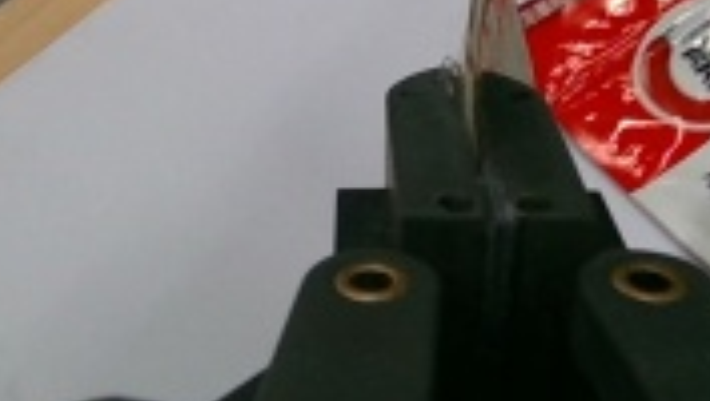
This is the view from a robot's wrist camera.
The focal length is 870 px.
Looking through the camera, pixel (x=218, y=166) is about 40 cm away.
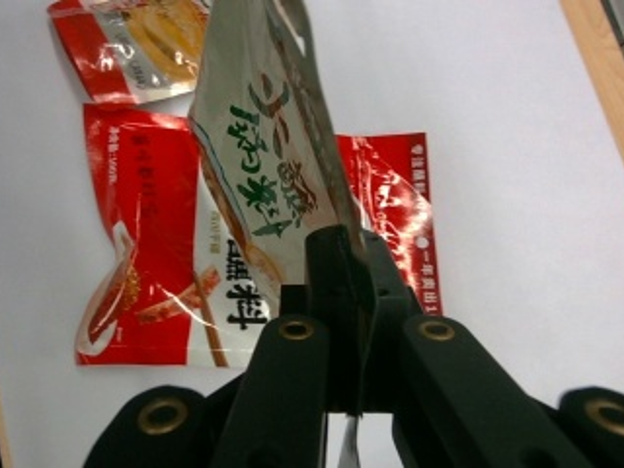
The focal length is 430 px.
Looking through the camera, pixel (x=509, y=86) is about 36 cm away.
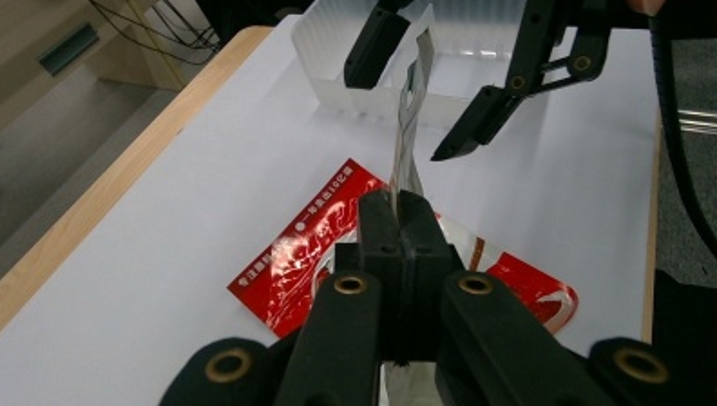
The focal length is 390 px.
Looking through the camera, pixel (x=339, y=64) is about 47 cm away.
